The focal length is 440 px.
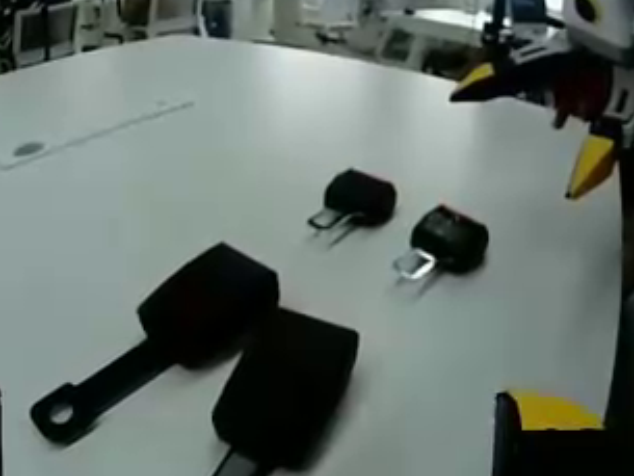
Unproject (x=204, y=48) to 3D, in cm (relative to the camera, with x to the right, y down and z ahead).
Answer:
(-24.5, -42.4, 90.0)

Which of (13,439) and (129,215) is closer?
(13,439)

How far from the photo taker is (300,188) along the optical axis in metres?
0.404

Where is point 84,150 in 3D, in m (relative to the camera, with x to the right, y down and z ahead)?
(-0.265, -0.096, 0.446)

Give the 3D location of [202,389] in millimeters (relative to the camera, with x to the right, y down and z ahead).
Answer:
(-59, 83, 223)

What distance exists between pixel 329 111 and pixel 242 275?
38.2 centimetres

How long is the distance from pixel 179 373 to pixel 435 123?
47.0 centimetres

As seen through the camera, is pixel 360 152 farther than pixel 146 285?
Yes

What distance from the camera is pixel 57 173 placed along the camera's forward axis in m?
0.398

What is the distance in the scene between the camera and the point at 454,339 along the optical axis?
264mm

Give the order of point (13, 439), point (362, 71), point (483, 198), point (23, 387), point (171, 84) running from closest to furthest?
point (13, 439), point (23, 387), point (483, 198), point (171, 84), point (362, 71)

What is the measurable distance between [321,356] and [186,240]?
166mm

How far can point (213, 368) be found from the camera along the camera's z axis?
0.235 metres

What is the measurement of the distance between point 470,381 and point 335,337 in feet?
0.293

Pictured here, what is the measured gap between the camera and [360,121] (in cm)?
55.0

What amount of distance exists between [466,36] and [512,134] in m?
1.666

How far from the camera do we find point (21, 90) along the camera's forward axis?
64.4 centimetres

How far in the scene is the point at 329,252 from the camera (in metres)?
0.329

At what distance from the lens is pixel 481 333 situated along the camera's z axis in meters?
0.269

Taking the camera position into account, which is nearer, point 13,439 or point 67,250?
point 13,439

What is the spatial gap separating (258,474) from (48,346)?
5.85 inches

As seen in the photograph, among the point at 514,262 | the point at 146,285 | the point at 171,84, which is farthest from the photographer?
the point at 171,84

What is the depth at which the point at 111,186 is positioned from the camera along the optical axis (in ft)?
1.264
